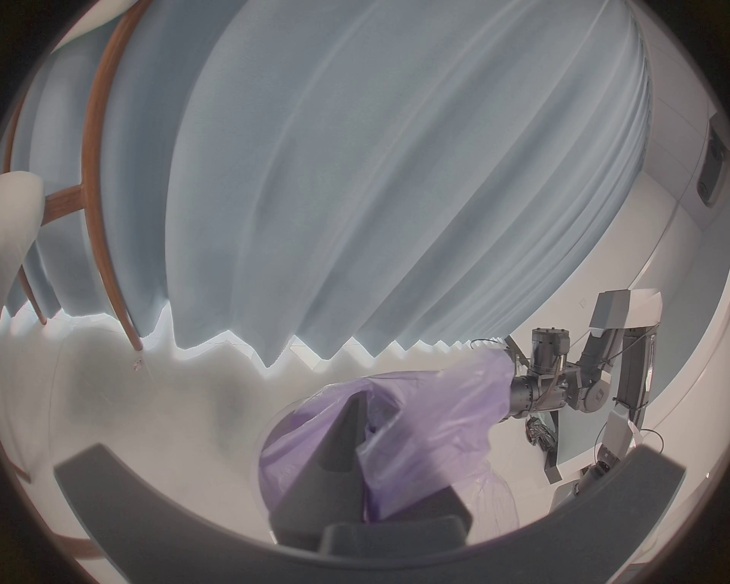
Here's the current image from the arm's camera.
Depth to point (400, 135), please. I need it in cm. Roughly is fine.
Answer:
around 20 centimeters
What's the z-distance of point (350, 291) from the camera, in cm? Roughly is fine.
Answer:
around 46 centimeters
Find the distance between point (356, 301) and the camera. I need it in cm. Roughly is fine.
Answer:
around 46 centimeters
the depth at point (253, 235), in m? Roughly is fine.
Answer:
around 0.33 meters
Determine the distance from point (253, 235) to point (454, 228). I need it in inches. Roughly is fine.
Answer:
around 18 inches
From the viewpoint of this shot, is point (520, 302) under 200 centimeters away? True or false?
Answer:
true
